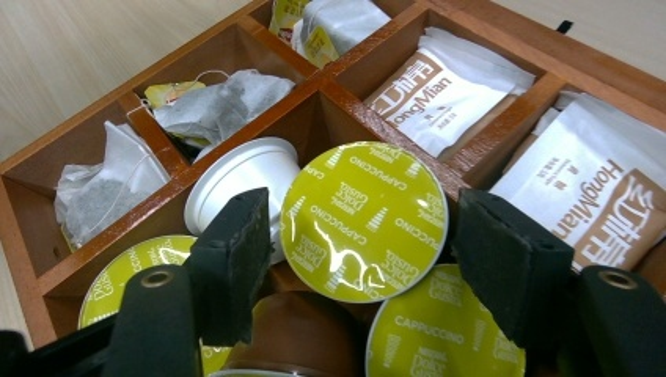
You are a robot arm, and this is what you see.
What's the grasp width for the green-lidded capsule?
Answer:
Somewhere near 5.1 cm.
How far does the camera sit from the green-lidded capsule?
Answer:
10.5 cm, roughly.
